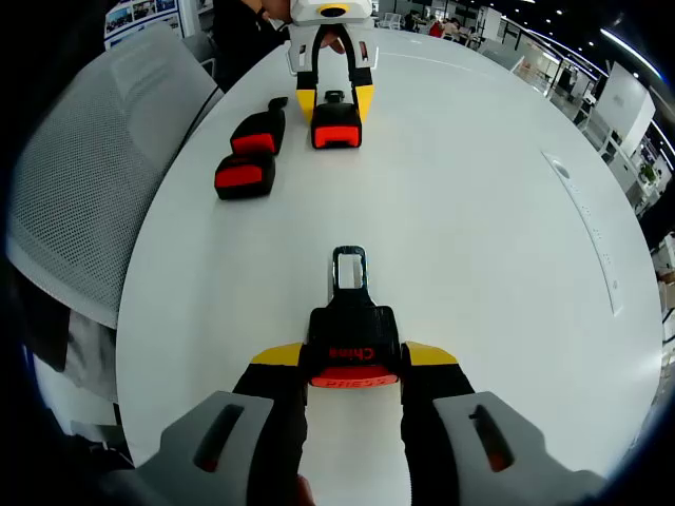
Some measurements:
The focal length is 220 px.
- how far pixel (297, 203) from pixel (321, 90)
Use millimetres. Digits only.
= 239
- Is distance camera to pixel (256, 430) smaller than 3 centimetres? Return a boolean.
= false
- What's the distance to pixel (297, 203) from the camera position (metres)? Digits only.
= 0.180
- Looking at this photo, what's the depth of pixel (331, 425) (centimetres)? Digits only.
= 10.5
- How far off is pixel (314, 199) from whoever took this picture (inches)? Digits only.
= 7.2
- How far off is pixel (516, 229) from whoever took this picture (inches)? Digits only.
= 6.9
